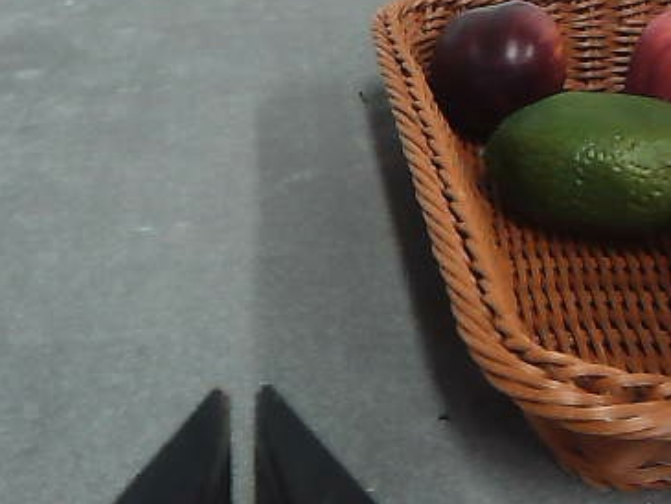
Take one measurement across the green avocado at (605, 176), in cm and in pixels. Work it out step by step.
Physical size: about 5.4 cm
Opposite edges: (605, 92), (605, 234)
Apparent size = 234 - 92 = 142 px
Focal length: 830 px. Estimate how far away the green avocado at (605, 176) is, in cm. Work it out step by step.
Depth = focal length * physical size / apparent size = 830 * 5.4 / 142 = 31.6 cm
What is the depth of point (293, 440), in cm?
10.4
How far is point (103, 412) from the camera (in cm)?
28.2
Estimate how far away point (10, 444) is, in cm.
27.3
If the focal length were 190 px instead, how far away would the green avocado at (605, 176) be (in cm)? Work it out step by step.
Depth = focal length * physical size / apparent size = 190 * 5.4 / 142 = 7.2 cm
